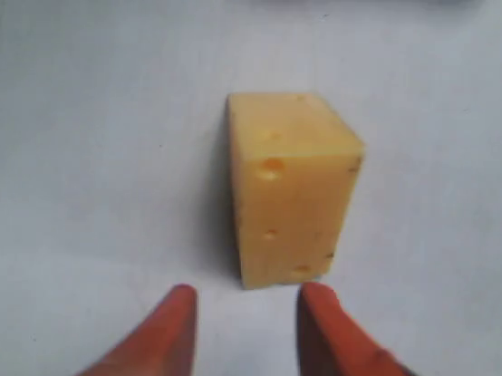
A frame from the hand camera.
fingertip-to-cheese displacement (metres)	right: 0.012; up: 0.042; forward: 0.009
